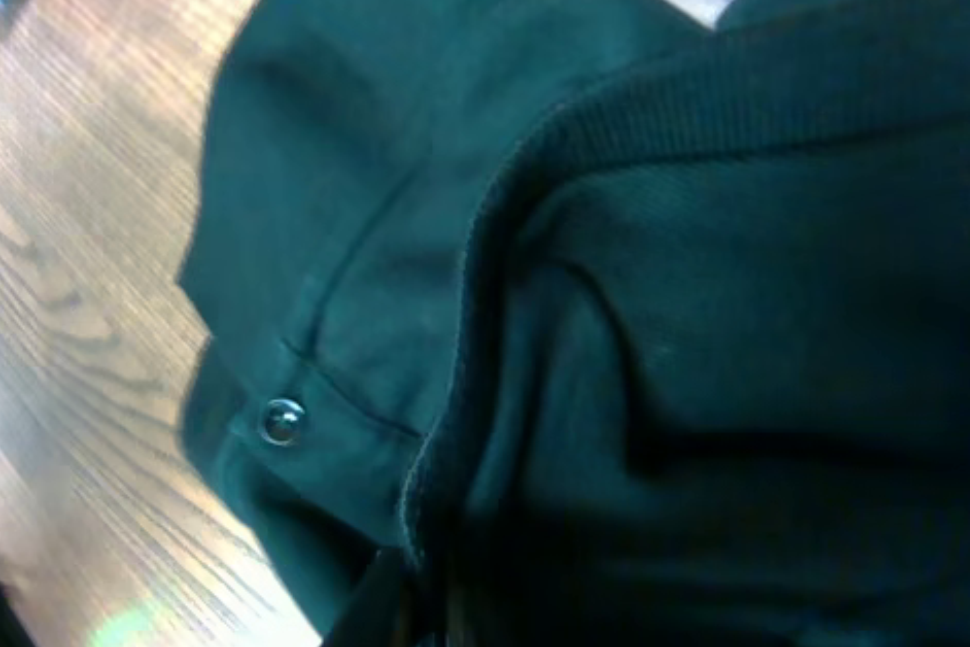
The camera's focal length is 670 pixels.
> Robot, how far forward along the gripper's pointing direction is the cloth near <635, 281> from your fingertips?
6.1 centimetres
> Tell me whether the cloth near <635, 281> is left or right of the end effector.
right
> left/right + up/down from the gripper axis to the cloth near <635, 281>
4.4 centimetres to the right / 2.4 centimetres up
